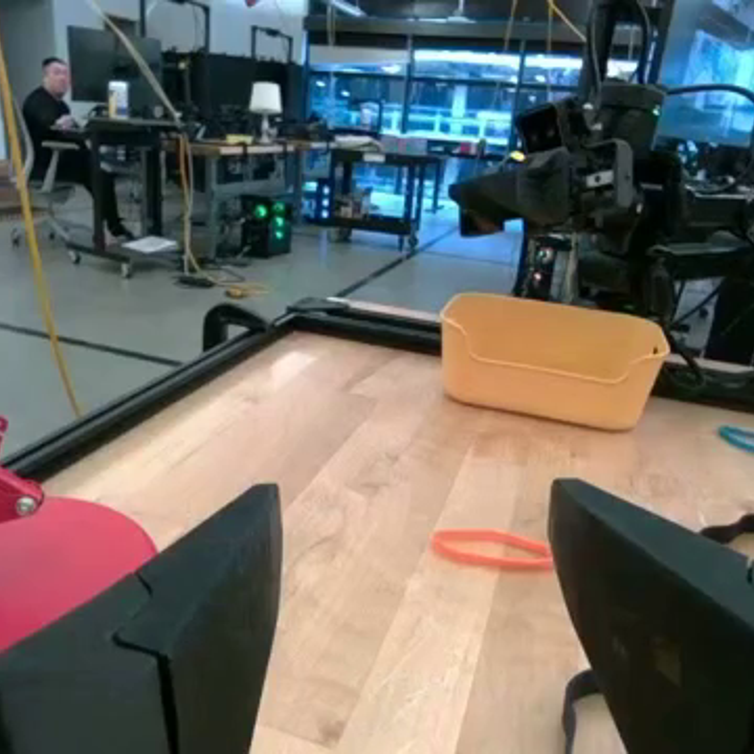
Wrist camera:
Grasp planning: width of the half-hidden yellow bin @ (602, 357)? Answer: About 18.2 cm, judging by the image.
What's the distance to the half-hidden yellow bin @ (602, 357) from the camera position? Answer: 68.7 cm, roughly.
